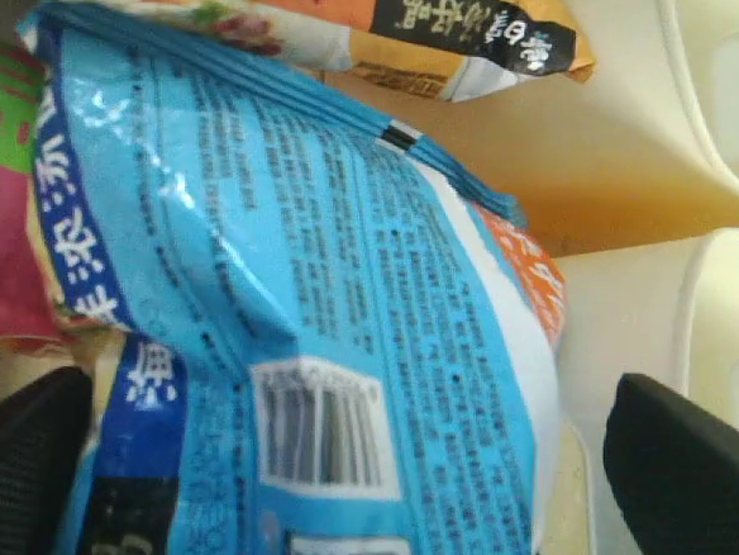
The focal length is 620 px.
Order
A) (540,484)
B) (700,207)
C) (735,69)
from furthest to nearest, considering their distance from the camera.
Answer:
(735,69), (700,207), (540,484)

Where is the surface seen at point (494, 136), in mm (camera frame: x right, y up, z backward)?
(42, 47, -207)

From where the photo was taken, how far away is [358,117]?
0.14 m

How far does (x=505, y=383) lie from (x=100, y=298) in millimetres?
65

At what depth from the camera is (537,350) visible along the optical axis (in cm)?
11.3

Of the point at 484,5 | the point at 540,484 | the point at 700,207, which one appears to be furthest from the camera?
the point at 700,207

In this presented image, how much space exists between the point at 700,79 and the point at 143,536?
0.40 m

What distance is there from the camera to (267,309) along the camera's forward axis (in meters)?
0.09

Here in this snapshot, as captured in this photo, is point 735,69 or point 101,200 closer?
point 101,200

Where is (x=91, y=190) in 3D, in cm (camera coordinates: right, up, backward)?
(-4.2, 1.3, -9.5)

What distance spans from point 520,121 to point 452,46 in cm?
5.4

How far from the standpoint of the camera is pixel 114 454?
0.299ft

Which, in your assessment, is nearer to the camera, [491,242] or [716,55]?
[491,242]

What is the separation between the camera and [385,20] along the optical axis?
0.14m

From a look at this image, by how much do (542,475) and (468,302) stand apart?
1.18 inches

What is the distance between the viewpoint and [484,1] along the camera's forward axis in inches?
5.98

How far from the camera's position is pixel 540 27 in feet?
0.53

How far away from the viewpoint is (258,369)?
0.09 meters

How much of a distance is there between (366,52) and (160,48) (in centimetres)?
4.9

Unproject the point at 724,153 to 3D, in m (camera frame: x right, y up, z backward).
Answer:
(0.208, 0.072, -0.367)

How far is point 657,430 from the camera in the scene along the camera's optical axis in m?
0.09

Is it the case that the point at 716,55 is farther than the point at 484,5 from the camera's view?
Yes
